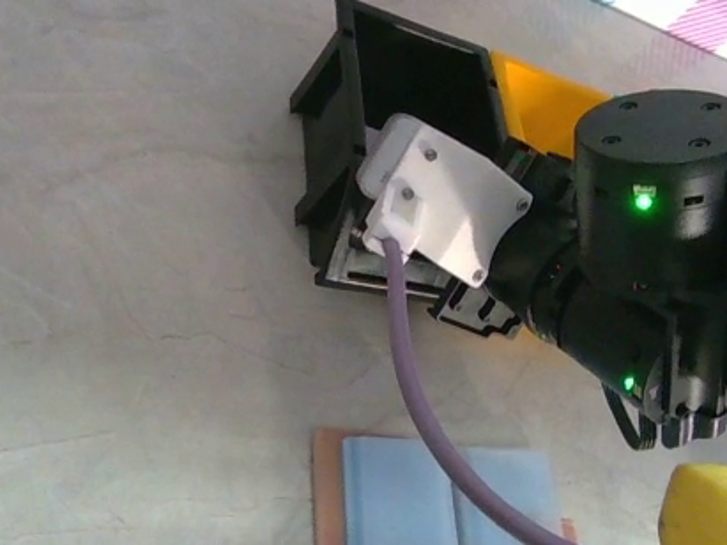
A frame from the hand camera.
Estimate how far from the lens the surface at <282, 115> is. No need to be exact. Answer: 47 cm
Estimate how far from the lens the surface at <494, 145> is. No need to be exact. Answer: 44 cm
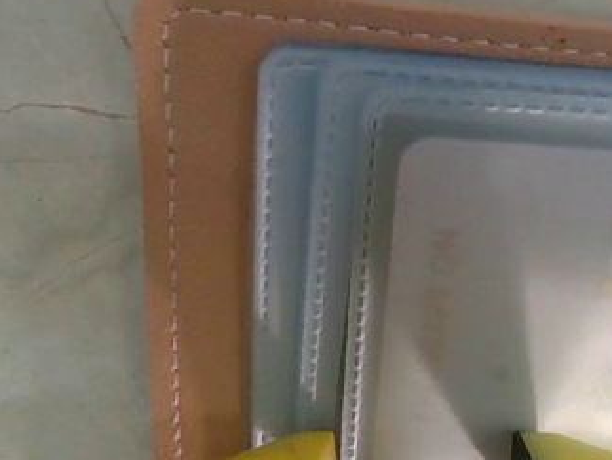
Estimate how far from the lens the surface at <544, 234> is. No need to be exact. Answer: 8 cm
Estimate how far from the lens the surface at <103, 154> is. No need to be exact. Answer: 9 cm
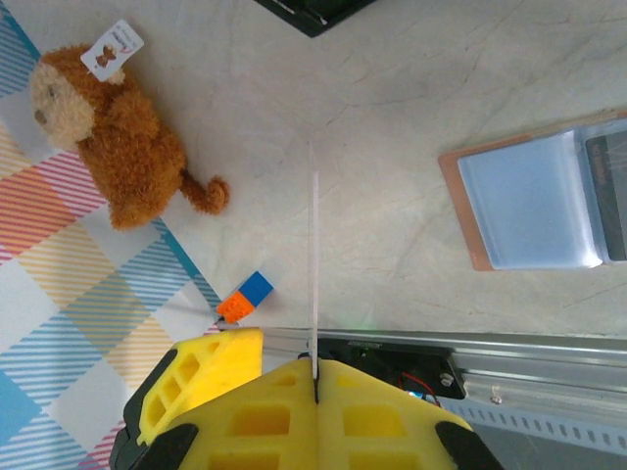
Estimate how far from the lens the surface at <143, 148> is. No need to be exact. Answer: 38 cm
Estimate how far from the lens the surface at <450, 336> is. No need to be exact. Answer: 38 cm
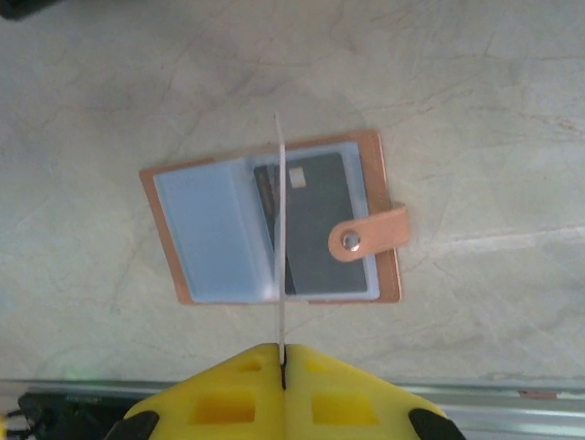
Estimate how far from the lens the surface at <463, 65> is. No need to be exact. Answer: 20 cm
Estimate how far from the lens the surface at <512, 68> is. No need to be exact. Answer: 19 cm
